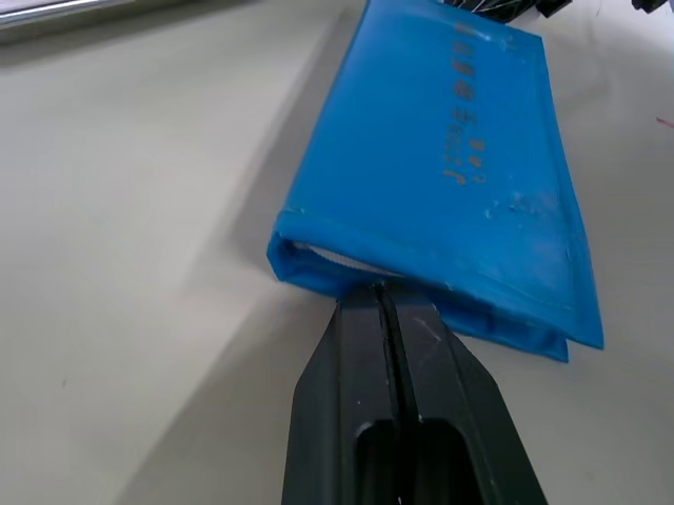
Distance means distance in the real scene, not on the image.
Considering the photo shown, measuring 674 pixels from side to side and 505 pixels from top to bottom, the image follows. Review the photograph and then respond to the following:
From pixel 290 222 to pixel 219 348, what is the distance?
1.27 inches

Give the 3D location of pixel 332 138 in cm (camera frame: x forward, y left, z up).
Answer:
(10.8, 0.2, 3.0)

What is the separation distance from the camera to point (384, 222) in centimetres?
9.2

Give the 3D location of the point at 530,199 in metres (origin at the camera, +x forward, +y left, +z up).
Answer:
(0.113, -0.053, 0.014)

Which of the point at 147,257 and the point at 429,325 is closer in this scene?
the point at 429,325

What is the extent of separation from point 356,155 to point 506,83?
7.9 cm

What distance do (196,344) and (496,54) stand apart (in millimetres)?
153

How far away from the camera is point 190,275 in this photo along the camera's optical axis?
9.9cm

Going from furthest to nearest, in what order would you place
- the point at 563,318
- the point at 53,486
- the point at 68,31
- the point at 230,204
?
1. the point at 68,31
2. the point at 230,204
3. the point at 563,318
4. the point at 53,486

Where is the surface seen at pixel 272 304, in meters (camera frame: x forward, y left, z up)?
(0.100, 0.016, -0.013)

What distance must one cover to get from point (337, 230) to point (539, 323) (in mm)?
49

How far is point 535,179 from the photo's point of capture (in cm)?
11.9

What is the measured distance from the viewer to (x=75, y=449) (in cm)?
7.3

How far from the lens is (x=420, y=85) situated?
13.2 cm

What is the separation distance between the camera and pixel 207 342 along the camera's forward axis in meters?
0.091

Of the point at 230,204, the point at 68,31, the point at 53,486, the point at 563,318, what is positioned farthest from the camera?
the point at 68,31

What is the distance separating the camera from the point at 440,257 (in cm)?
9.1

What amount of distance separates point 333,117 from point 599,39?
1.025 ft

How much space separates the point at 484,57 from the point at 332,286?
11.6 centimetres

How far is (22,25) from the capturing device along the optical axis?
128 mm

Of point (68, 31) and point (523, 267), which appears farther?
point (68, 31)

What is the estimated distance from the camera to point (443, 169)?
0.358ft

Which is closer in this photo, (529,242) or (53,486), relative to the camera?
(53,486)
